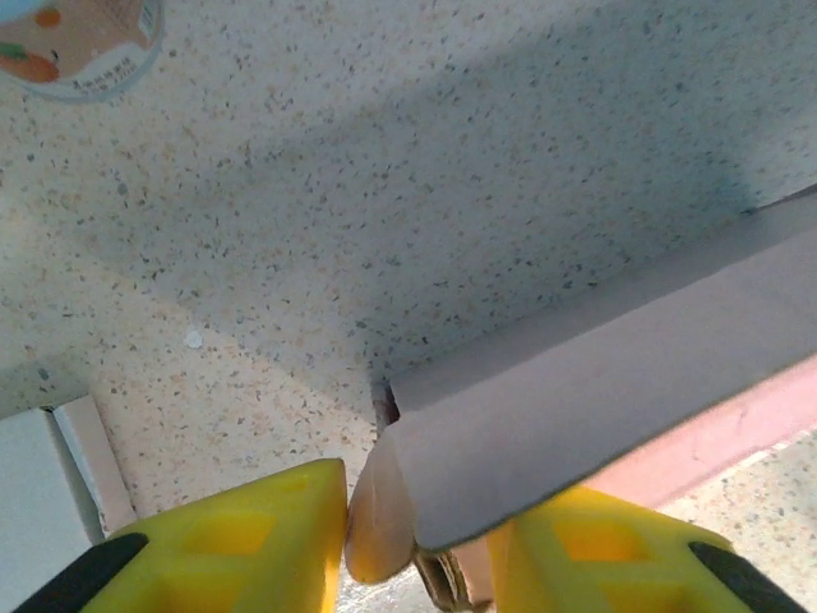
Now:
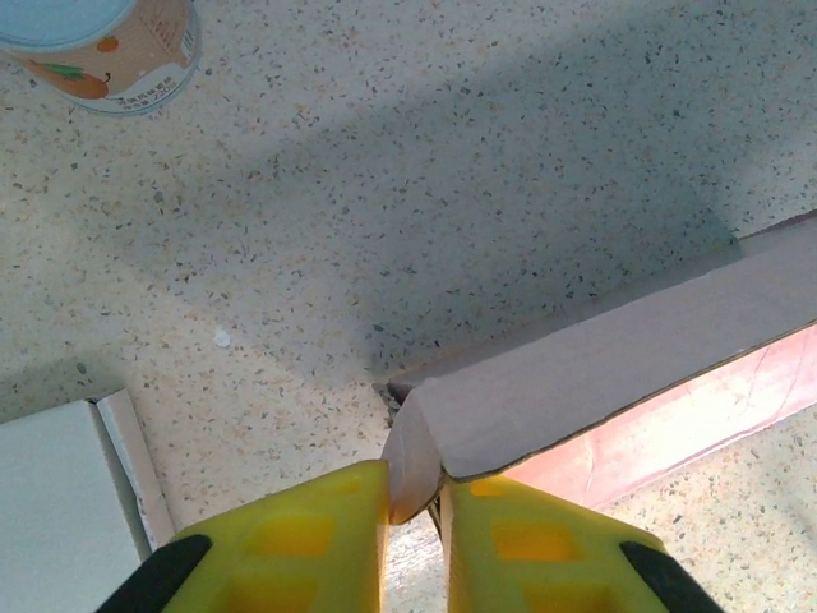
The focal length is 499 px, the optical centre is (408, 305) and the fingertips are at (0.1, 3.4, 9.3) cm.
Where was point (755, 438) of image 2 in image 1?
[771, 441]
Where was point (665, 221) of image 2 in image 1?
[669, 203]
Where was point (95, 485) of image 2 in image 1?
[50, 500]
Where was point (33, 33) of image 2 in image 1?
out of view
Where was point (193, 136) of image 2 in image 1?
[158, 122]
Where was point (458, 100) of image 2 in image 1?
[442, 78]
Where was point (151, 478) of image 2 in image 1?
[118, 490]
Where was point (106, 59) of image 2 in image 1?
[50, 35]
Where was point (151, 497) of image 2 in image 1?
[117, 511]
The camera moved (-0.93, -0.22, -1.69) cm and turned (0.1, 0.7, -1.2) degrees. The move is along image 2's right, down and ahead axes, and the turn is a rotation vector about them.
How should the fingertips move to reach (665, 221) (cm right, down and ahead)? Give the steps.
In image 1: (669, 203)
Lens distortion: small
With the camera's turn undone = (669, 203) rotated by (-0.1, -0.7, 1.2) degrees = (663, 210)
Shift in y = 210 − 221 = -11 px
Pixels from centre = 210 − 305 = -95 px
Depth = (focal length × move down − pixels from centre × move ahead) / shift = (499 × (-0.22) − (-95) × (-1.69)) / (-11) = (-109.78 − 160.55) / (-11) = -270.33 / (-11) = 24.6 cm
Right of the camera = (x − centre x) × depth / focal length = (665 − 408) × 24.6 / 499 = 12.7 cm
Down from the camera = (y − centre y) × depth / focal length = (221 − 305) × 24.6 / 499 = -4.1 cm
Offset = (right, down, depth) − fingertips = (12.7, -4.1, 24.6) − (0.1, 3.4, 9.3) = (12.6, -7.5, 15.3) cm
If I closed now, would that point be between the fingertips? no
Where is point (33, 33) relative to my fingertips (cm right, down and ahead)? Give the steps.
In image 1: out of view, so can't triangulate
Depth ≈ 16.6 cm
Right of the camera ≈ -12.6 cm
Down from the camera ≈ -9.2 cm
Offset = (right, down, depth) − fingertips = (-12.6, -9.2, 16.6) − (0.1, 3.4, 9.3) = (-12.7, -12.6, 7.3) cm
If I closed now, would that point be between the fingertips? no
